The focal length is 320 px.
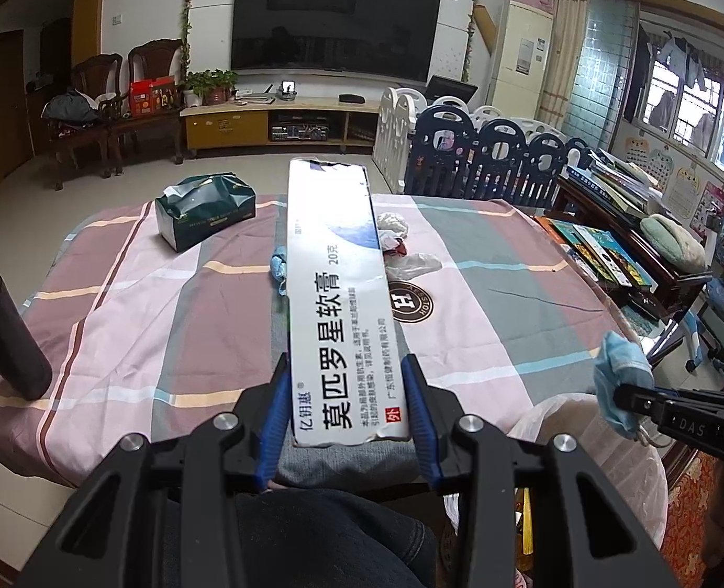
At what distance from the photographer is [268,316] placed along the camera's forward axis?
37.1cm

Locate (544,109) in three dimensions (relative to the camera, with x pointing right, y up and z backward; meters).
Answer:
(1.732, 1.689, -2.280)

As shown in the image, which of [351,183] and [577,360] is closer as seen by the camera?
[351,183]

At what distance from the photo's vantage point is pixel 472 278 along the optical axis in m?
0.485

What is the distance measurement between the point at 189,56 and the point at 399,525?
296.1 centimetres

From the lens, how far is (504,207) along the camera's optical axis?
2.366 feet

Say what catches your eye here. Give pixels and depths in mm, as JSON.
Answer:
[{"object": "green tissue pack", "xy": [206, 211], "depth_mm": 444}, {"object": "long white ointment box", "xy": [340, 302], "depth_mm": 120}]

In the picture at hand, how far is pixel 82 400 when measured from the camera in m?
0.224

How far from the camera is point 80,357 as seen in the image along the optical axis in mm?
267

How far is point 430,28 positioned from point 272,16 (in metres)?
1.313

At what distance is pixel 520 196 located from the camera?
1837 millimetres

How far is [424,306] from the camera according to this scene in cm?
42.2

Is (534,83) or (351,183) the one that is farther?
(534,83)

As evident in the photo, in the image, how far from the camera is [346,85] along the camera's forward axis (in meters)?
2.290

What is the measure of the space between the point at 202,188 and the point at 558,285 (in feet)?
2.074

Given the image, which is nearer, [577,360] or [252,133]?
[577,360]

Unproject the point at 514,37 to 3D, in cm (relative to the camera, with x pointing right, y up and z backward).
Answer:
(131.8, 211.6, -182.1)

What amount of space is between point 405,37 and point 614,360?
2870 millimetres
